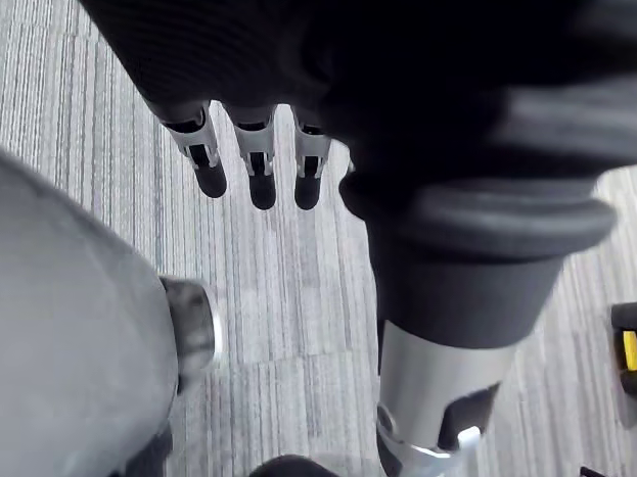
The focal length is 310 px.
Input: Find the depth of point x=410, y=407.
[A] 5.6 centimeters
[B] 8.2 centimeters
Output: B
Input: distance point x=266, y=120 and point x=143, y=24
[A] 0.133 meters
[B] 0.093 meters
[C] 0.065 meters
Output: C
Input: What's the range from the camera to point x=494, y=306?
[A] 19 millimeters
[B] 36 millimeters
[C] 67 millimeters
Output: C
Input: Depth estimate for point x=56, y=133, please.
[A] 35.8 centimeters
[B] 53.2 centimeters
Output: A
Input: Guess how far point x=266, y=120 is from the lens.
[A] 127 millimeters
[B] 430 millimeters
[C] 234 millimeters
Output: A
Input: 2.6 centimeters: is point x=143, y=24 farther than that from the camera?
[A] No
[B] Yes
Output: B
